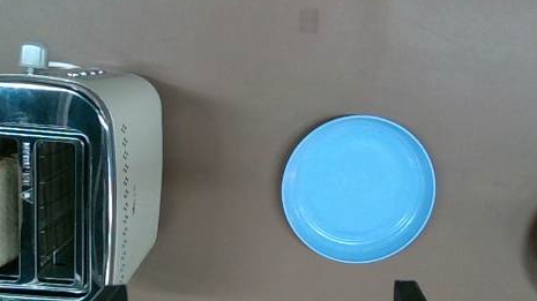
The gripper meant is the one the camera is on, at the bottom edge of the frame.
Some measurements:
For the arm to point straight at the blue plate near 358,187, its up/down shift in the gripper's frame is 6.3 cm down.
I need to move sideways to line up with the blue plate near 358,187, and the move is 9.7 cm right.
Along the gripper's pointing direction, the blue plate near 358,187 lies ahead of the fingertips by 42.6 cm.
